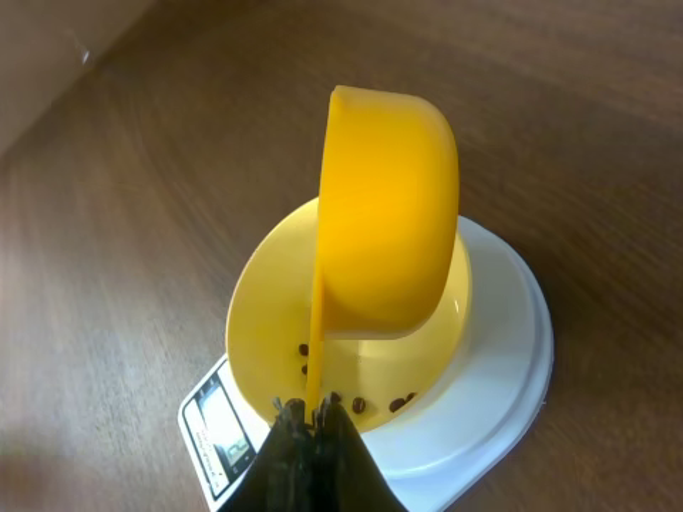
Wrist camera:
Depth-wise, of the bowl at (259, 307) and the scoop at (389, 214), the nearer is the scoop.
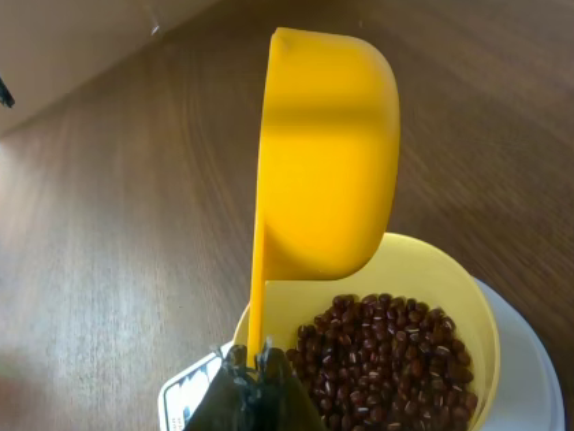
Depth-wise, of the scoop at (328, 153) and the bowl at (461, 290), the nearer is the scoop.
